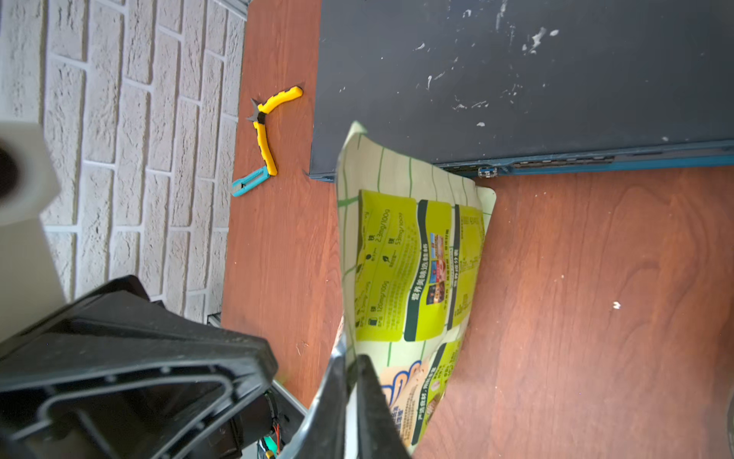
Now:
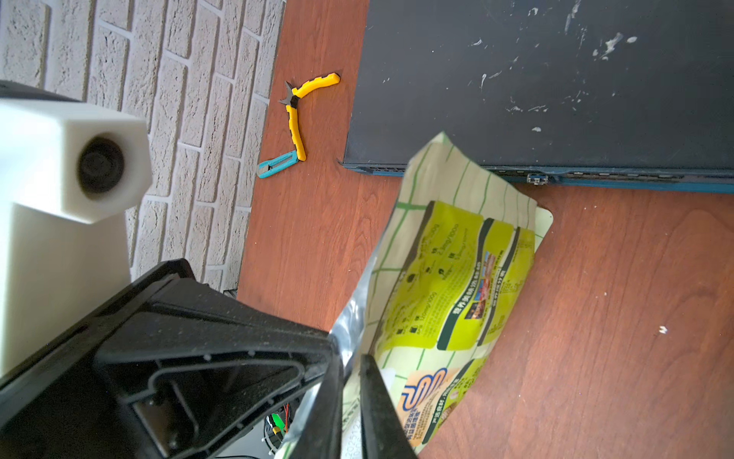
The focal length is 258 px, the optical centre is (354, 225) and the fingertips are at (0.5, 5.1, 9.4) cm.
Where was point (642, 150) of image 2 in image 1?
[574, 136]
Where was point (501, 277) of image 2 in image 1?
[456, 256]
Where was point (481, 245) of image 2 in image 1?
[423, 227]
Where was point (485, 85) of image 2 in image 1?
[431, 86]
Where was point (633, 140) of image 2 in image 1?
[565, 126]
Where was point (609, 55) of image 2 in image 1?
[536, 49]
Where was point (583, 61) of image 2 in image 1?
[515, 56]
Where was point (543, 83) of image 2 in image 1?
[482, 80]
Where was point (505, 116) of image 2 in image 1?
[451, 114]
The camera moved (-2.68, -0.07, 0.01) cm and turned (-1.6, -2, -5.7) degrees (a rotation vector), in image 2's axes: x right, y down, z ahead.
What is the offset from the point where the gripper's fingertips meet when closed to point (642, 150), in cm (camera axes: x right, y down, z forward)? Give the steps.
In image 1: (574, 136)
Lens distortion: small
Without the rotation = (574, 136) rotated by (1.6, 2, 5.7) degrees = (601, 149)
Disparity in x = 601 - 642 = -41 px
Pixels from centre = 601 - 354 = 247 px
Depth = (focal length * move right - pixels from centre * move ahead) / disparity = (258 * (-2.68) - 247 * 0.01) / (-41) = (-691.44 - 2.47) / (-41) = -693.91 / (-41) = 16.9 cm
Right of the camera: about 19.0 cm
Down from the camera: about -4.5 cm
From the fingertips = (right, down, depth) - fingertips = (19.0, -4.5, 16.9) - (0.5, 5.1, 9.4) = (18.5, -9.6, 7.5) cm
Would the fingertips close on that exact spot? no
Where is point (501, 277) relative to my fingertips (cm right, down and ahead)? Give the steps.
In image 1: (456, 256)
Lens distortion: small
Without the rotation = (456, 256) rotated by (1.6, 2, 5.7) degrees = (463, 260)
Disparity in x = 463 - 501 = -38 px
Pixels from centre = 463 - 354 = 109 px
Depth = (focal length * move right - pixels from centre * move ahead) / disparity = (258 * (-2.68) - 109 * 0.01) / (-38) = (-691.44 - 1.09) / (-38) = -692.53 / (-38) = 18.2 cm
Right of the camera: about 10.5 cm
Down from the camera: about 3.4 cm
From the fingertips = (right, down, depth) - fingertips = (10.5, 3.4, 18.2) - (0.5, 5.1, 9.4) = (10.0, -1.7, 8.8) cm
Would the fingertips close on that exact spot? no
